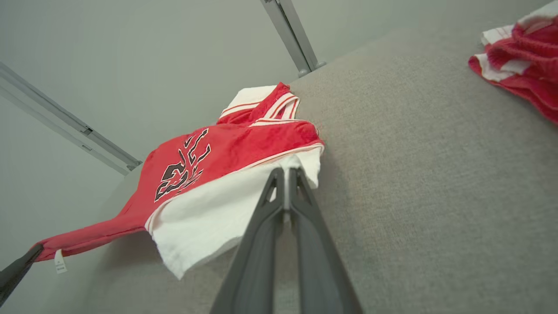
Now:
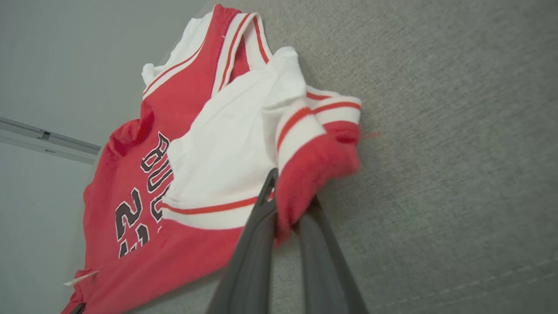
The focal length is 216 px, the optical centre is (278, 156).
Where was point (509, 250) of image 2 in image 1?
out of view
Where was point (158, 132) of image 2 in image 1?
hidden
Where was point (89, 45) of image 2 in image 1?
[162, 75]
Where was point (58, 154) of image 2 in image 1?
[91, 152]
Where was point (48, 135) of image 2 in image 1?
[90, 131]
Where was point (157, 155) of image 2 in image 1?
hidden
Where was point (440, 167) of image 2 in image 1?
out of view
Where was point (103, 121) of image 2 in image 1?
[144, 135]
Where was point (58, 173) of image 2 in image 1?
[83, 170]
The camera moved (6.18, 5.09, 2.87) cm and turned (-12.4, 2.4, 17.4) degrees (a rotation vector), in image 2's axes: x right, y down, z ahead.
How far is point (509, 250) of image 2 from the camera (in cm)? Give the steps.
In image 1: out of view, so can't triangulate
Estimated depth ≈ 8.1 cm
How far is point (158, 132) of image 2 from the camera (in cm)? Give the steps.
In image 1: hidden, so can't triangulate
Estimated depth ≈ 24.4 cm
